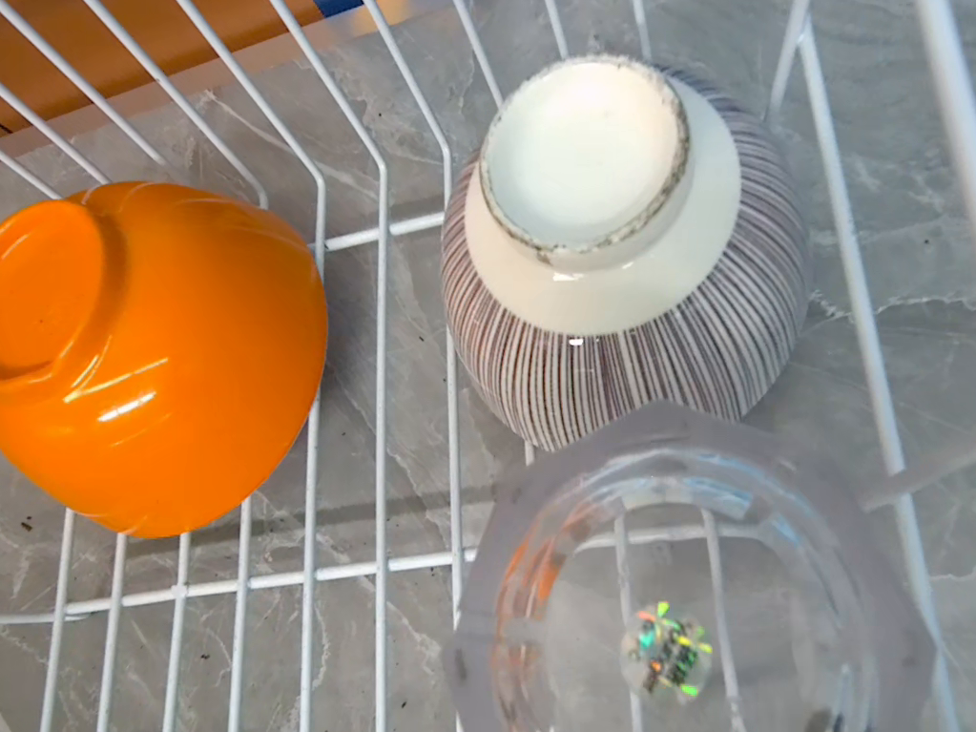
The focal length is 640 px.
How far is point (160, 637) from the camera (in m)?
0.241
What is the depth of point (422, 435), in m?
0.234
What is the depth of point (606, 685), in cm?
9.3
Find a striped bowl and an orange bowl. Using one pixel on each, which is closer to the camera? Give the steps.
Striped bowl: at (620, 329), depth ≈ 15.2 cm
Orange bowl: at (141, 360), depth ≈ 18.1 cm
Depths: 15.2 < 18.1
Closer: striped bowl
